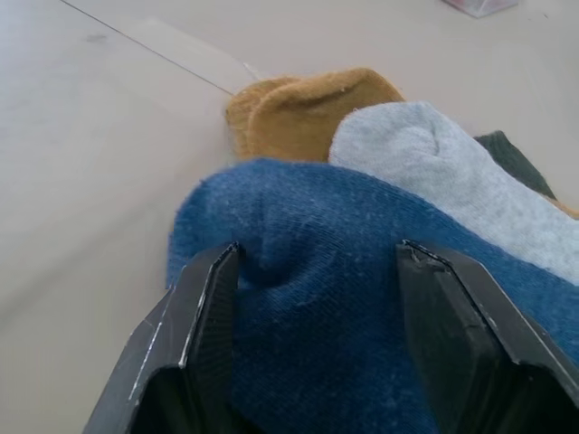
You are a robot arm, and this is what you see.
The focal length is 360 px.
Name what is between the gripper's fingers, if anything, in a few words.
Blue fuzzy fabric, like a sock
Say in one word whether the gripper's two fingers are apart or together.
Apart
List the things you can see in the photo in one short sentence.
There are blue, light grey, mustard and dark green sock-like fabric items on a pale surface, two dark gripper fingers, and part of a small box-like object at the top edge.
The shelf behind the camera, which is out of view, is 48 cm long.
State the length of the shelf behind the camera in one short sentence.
The shelf behind the camera is 48 cm long.
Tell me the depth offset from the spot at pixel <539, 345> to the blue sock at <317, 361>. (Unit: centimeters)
roughly 2.9 cm
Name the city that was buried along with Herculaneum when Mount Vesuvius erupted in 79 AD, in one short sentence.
The city of Pompeii was buried in that eruption.
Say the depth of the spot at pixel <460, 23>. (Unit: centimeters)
roughly 29.4 cm
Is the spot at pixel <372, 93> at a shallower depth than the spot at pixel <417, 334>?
no
